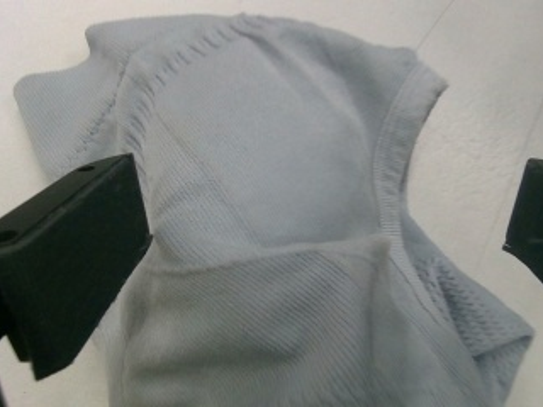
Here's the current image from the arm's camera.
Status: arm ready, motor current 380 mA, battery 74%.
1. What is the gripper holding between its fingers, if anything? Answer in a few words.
Nothing; it's open
2. How far is the garment @ <282, 236> to point <428, 75>? No need to be exact. Reply in plain English.
Somewhere around 9 centimetres.
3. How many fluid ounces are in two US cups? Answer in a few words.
16 fluid ounces
4. In this picture, how far from the camera is point <175, 178>? No need to be exact. Reply in plain English.
About 10 centimetres from the camera.
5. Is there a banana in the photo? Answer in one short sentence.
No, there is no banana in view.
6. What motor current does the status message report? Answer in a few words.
380 mA
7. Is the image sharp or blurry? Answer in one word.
Blurry
